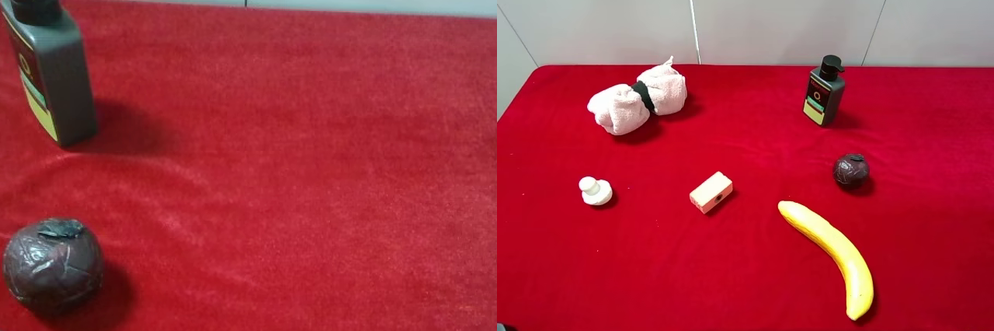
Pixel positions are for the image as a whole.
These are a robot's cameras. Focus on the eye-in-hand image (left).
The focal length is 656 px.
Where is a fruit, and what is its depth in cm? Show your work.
Location: (54, 260)
Endpoints: (9, 287), (97, 243)
Size in pixels = √((97 − 9)² + (287 − 243)²) = 98 px
Physical size ≈ 5.6 cm
Depth = focal length × physical size ÷ size in pixels = 656 × 5.6 ÷ 98 = 37.5 cm
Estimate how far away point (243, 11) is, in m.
0.65
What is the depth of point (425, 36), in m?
0.63
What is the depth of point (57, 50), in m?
0.45
